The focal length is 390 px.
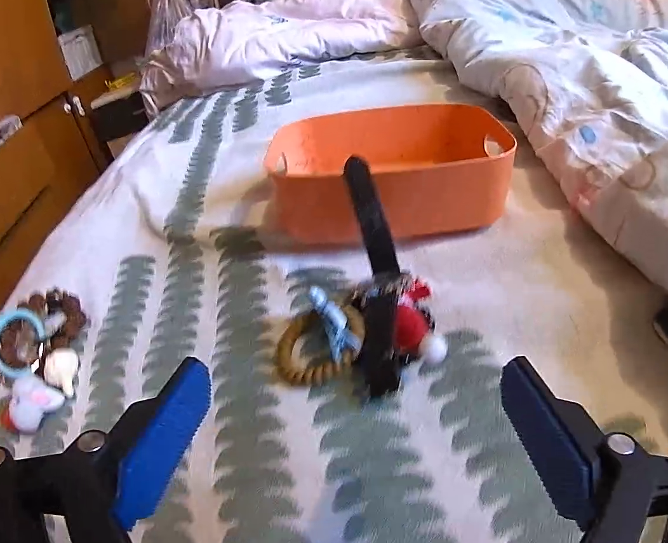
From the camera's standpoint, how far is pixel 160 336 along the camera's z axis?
0.974ft

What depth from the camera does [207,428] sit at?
21.9cm

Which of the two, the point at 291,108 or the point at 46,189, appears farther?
the point at 46,189

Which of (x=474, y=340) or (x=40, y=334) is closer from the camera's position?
(x=474, y=340)

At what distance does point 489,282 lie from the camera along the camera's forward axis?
26.2 cm

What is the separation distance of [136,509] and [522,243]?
0.297 metres

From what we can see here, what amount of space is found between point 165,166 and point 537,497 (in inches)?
23.14

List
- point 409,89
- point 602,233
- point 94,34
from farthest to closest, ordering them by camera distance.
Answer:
point 94,34, point 409,89, point 602,233

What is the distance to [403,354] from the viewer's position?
8.44 inches

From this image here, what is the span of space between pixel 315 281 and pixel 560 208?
0.217 m

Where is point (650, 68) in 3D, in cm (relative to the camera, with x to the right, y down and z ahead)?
(48.4, -30.8, 39.7)

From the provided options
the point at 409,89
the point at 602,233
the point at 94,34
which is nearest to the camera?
the point at 602,233

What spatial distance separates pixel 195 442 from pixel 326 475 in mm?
88

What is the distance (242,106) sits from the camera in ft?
2.218

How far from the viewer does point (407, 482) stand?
166 mm

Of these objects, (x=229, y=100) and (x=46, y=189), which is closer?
(x=229, y=100)

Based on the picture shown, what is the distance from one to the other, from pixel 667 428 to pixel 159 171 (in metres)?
0.631

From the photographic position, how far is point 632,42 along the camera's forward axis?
487mm

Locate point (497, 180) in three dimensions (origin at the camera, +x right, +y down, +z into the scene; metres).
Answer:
(0.120, -0.067, 0.268)

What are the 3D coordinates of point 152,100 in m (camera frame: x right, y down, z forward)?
(-0.489, -0.447, 0.900)

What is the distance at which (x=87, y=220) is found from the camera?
18.42 inches

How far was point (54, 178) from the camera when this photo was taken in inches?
41.28

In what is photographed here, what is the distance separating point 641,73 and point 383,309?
433mm
